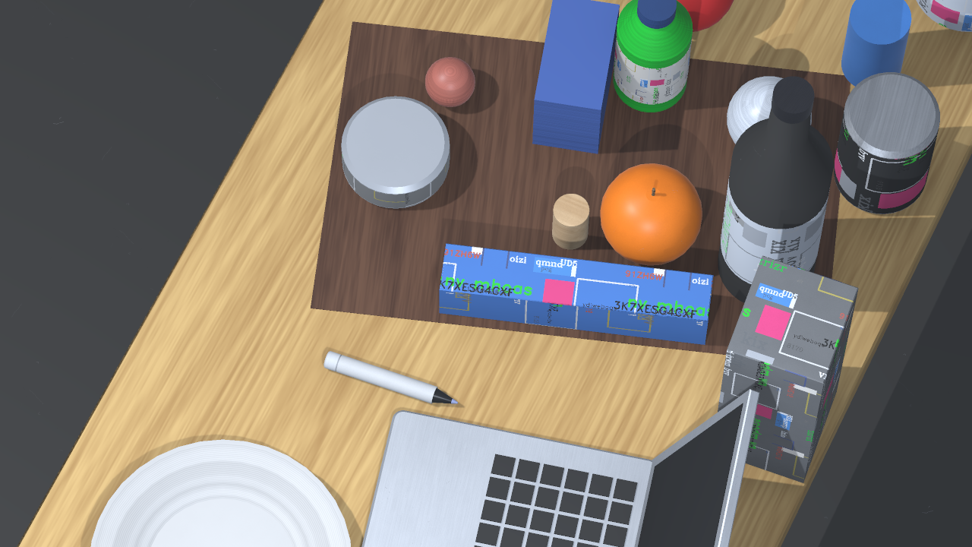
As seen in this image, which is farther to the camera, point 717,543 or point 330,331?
point 330,331

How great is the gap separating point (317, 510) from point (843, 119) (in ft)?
1.652

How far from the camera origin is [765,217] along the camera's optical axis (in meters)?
3.316

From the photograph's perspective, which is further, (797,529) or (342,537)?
(797,529)

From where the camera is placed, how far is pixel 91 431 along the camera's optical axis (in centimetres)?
342.1

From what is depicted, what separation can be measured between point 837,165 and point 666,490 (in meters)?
0.316

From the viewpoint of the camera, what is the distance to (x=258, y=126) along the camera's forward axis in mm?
3527

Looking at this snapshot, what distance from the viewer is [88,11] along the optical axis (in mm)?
4620

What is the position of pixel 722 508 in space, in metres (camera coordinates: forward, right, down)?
(3.206, 0.171, 0.170)

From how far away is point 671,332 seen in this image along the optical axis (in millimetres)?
3439

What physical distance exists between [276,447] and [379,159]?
243 millimetres

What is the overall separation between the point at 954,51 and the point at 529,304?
41.9 cm

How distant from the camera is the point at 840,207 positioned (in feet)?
11.491

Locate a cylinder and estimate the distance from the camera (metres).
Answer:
(875, 39), 3.469 metres

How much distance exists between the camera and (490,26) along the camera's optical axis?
3.564 metres

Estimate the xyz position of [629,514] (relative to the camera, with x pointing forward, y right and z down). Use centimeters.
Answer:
(338.3, 11.0, 18.3)

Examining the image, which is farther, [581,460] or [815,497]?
[815,497]

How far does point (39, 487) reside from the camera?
4.406 meters
